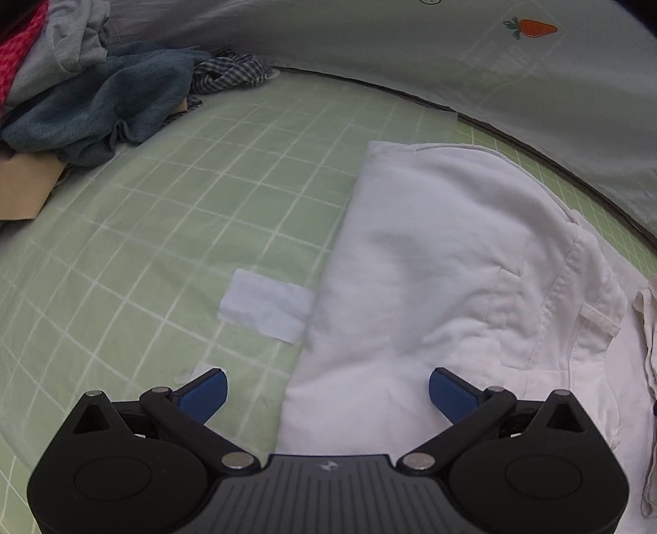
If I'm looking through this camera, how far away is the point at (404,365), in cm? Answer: 15.6 cm
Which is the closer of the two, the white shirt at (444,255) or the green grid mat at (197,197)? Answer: the white shirt
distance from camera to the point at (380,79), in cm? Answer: 36.5 cm
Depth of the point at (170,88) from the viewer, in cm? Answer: 26.3 cm
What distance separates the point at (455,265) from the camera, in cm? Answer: 16.0 cm
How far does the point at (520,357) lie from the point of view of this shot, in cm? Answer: 15.7 cm
